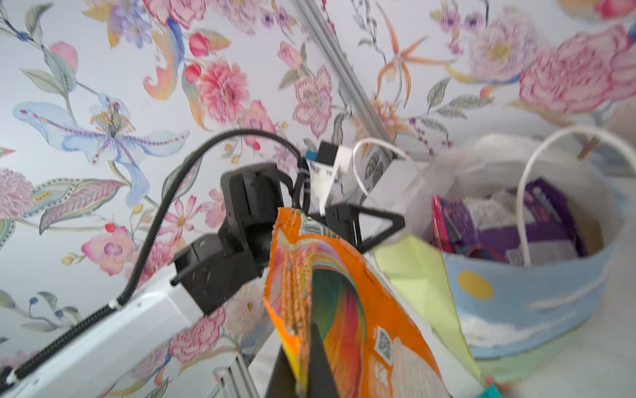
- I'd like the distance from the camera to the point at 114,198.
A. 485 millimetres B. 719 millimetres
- A
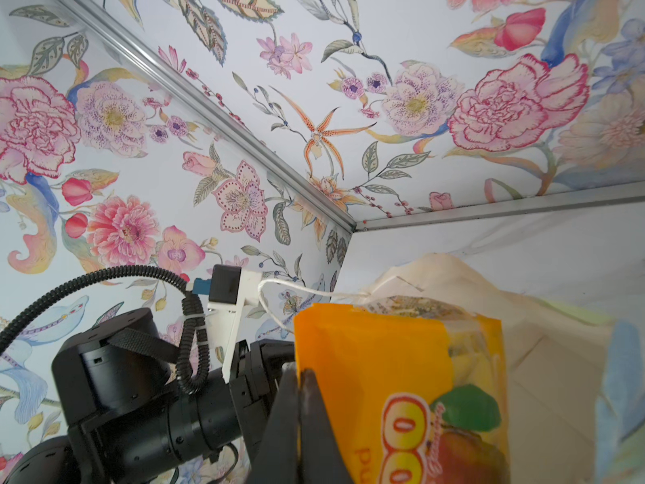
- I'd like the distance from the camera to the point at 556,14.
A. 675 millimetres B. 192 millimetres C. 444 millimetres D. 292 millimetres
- D
